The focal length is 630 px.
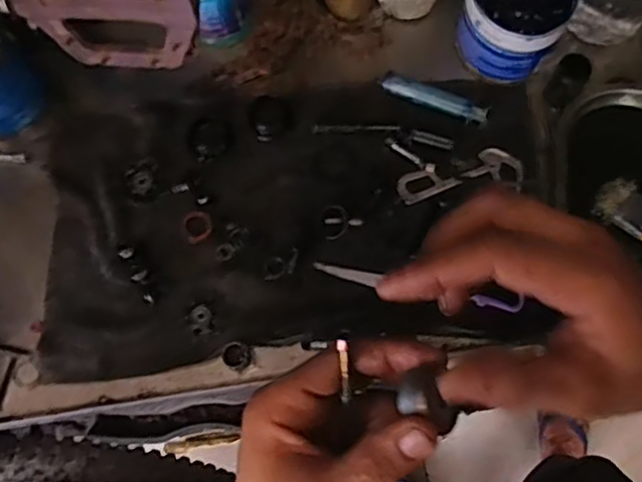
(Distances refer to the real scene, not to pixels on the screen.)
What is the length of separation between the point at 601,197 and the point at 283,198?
31.5 cm

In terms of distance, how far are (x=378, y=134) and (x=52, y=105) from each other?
33.2 centimetres

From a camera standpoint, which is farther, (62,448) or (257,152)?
(62,448)

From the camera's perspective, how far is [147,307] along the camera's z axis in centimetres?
61.2

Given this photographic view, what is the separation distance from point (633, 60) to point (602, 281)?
1.767 feet

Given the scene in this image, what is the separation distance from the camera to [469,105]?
63.4 cm

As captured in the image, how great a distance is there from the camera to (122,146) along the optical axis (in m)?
0.651

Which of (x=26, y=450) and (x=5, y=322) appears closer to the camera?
(x=5, y=322)

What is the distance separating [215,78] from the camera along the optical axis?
0.681 m

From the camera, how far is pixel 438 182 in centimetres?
62.0

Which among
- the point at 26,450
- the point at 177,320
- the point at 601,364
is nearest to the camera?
the point at 601,364

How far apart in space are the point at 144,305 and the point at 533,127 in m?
0.430

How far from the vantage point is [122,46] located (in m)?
0.422

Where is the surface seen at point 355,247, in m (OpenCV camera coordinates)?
(0.035, 0.007, 0.597)

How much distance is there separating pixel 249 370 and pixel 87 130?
28.9cm

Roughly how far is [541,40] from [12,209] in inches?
20.95

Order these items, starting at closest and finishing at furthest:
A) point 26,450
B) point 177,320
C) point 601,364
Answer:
1. point 601,364
2. point 177,320
3. point 26,450

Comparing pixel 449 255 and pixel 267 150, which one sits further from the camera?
pixel 267 150

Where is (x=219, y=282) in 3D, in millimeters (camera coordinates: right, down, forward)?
(-91, 40, 596)

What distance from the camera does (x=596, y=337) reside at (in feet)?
0.795

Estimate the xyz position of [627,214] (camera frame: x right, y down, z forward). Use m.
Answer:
(0.307, -0.025, 0.599)

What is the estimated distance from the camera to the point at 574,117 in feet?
1.987

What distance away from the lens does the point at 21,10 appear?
15.54 inches
